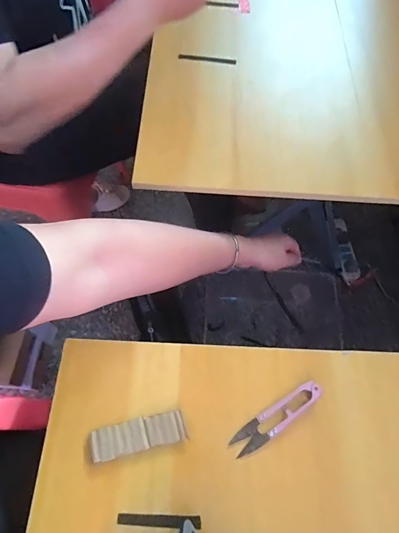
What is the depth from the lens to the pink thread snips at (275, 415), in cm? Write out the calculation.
Opposite edges: (229, 446), (314, 382)
True size across the view ≈ 10.5 cm
Size in pixels = √((314 − 229)² + (446 − 382)²) = 106 px
Focal length ≈ 350 px
Depth = focal length × true size ÷ size in pixels = 350 × 10.5 ÷ 106 = 34.7 cm
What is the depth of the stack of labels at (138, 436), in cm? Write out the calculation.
Opposite edges: (88, 449), (184, 423)
True size across the view ≈ 9.4 cm
Size in pixels = √((184 − 88)² + (449 − 423)²) = 99 px
Depth = focal length × true size ÷ size in pixels = 350 × 9.4 ÷ 99 = 33.2 cm
